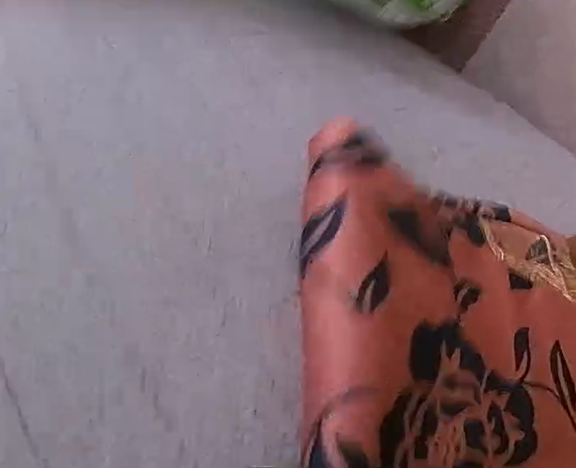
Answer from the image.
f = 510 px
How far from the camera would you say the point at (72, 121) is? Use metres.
0.174 m
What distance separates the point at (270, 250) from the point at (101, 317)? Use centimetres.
6.3 cm
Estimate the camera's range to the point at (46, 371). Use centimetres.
11.9 cm
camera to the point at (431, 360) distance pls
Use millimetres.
135 mm
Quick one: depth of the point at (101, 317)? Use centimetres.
13.4 cm
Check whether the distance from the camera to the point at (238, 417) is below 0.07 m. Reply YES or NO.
NO
